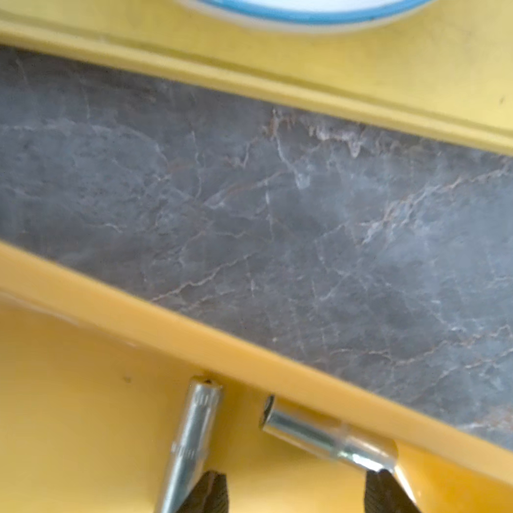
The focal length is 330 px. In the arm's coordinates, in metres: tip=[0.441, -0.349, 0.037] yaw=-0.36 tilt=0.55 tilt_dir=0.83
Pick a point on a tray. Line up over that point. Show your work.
Tray: at (486, 74)
Going straight down, the gripper lands at: (282, 452)
Error right in the picture ≈ 0.086 m
Error up in the picture ≈ 0.138 m
Picture right, in the arm's axes = (cos(yaw), sin(yaw)) = (cos(-0.36), sin(-0.36)) = (0.936, -0.352)
Picture up, in the arm's axes = (-sin(yaw), cos(yaw)) = (0.352, 0.936)
Move = error right × picture right + error up × picture up = 0.086 × (0.936, -0.352) + 0.138 × (0.352, 0.936) = (0.129, 0.099) m
New position = tip + move = (0.441, -0.349) + (0.129, 0.099) = (0.570, -0.250) m
Distance to move = √(0.129² + 0.099²) = 0.163 m
Already lined up (within 0.02 m)? 0.163 ≥ 0.02, so no
